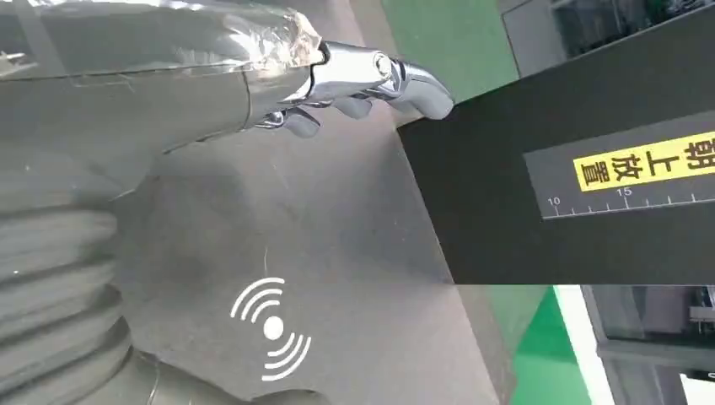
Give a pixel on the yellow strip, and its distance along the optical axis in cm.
644,163, 18.3 centimetres
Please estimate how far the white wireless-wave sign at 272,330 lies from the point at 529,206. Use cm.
17.1 centimetres
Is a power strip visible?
nope
